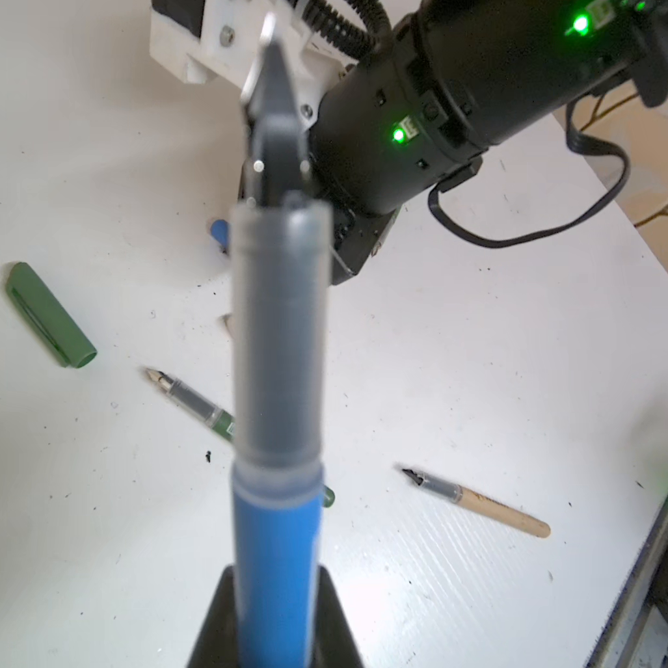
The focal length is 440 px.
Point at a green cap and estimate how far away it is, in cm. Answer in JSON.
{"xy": [32, 296], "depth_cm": 22.0}
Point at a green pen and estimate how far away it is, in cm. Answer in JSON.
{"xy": [188, 399], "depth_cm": 23.6}
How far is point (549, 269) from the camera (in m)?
0.427
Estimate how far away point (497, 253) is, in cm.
40.3
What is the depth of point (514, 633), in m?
0.271
